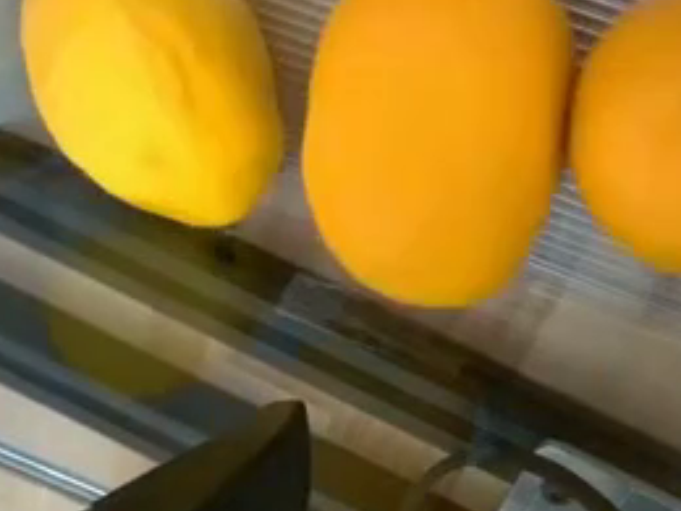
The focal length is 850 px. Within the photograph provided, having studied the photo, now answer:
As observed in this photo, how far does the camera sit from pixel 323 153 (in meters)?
0.167

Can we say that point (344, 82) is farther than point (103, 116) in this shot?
No

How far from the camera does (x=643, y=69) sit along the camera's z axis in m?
0.138

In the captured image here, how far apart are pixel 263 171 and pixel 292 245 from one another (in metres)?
0.043

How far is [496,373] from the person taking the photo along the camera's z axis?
22.9cm

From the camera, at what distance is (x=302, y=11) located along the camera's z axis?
20.7cm

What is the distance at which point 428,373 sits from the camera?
0.739ft

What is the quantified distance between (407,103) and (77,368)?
159 millimetres

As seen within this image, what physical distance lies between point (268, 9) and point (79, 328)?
0.121m

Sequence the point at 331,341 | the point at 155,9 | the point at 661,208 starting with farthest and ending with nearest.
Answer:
1. the point at 331,341
2. the point at 155,9
3. the point at 661,208

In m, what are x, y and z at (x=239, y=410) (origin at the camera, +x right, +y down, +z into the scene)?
(-0.029, 0.047, 0.262)

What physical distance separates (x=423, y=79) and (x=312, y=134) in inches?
1.07

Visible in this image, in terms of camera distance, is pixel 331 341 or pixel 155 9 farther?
pixel 331 341

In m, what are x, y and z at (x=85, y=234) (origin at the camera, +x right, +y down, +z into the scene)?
(-0.065, -0.005, 0.235)

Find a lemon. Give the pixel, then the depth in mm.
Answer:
[153,66], 179 mm

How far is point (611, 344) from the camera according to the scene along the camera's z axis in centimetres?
21.3

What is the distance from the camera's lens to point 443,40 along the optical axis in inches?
5.89

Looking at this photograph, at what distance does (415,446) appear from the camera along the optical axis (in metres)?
0.244
